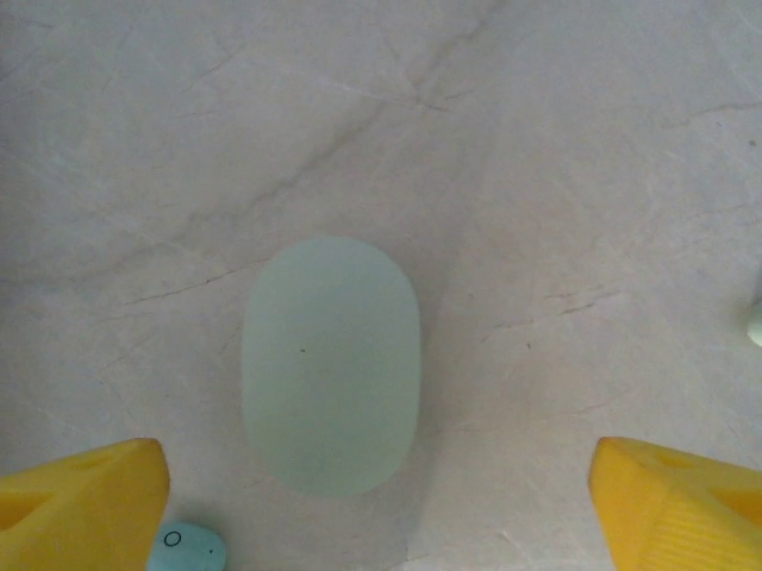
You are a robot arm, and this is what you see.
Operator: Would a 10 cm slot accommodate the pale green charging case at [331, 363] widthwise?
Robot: yes
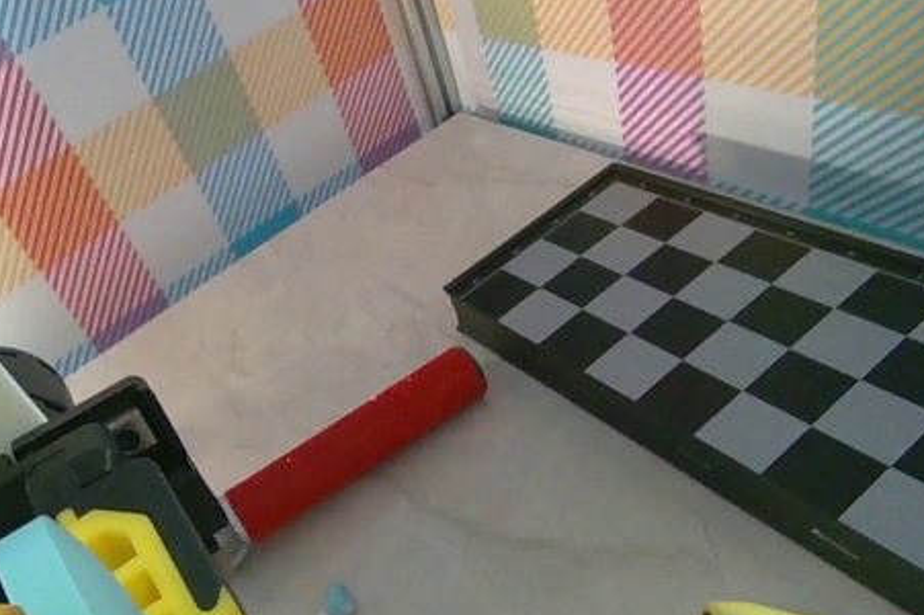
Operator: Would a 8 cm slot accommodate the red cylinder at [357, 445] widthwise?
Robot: yes
